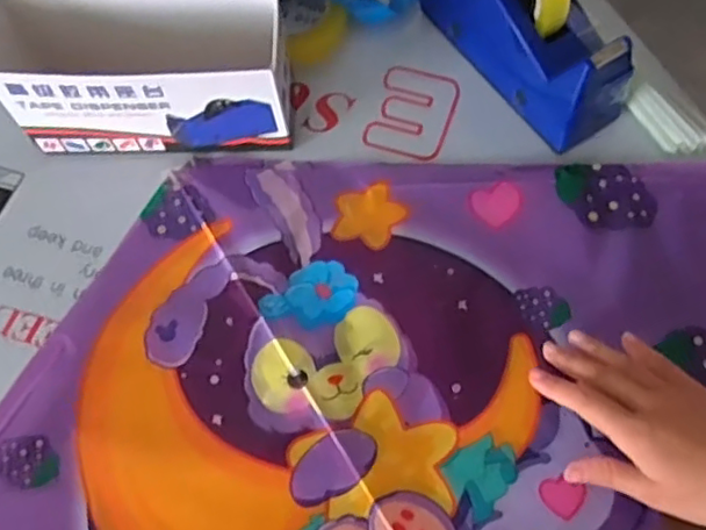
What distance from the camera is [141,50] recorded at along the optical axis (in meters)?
0.572

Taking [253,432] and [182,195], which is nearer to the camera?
[253,432]

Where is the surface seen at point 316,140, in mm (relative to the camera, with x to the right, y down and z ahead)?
(-30, -107, 621)

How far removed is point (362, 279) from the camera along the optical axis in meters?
0.557

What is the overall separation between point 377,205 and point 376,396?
6.30 inches

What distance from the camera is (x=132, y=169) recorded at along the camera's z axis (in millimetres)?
610

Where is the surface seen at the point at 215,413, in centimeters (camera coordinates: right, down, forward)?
(-9.7, 10.6, 51.7)

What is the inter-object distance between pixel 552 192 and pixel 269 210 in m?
0.231

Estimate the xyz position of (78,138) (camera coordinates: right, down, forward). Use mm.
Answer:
(-221, -102, 602)

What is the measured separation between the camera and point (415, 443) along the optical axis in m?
0.495

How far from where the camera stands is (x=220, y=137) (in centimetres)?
59.3

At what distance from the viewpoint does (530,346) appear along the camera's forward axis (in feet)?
1.706

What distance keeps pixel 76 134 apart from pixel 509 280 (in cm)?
36.6

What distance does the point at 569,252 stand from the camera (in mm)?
556

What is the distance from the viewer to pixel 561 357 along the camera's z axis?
1.601 ft

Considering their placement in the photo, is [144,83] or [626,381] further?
[144,83]

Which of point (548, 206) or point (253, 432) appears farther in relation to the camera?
point (548, 206)

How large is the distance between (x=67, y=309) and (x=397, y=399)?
26.1 centimetres

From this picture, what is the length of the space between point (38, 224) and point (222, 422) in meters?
0.228

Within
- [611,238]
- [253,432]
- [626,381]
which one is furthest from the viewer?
[611,238]

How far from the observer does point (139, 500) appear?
0.495 metres

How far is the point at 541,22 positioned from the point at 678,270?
0.737 feet

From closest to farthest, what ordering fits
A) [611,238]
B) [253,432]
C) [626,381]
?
[626,381] < [253,432] < [611,238]
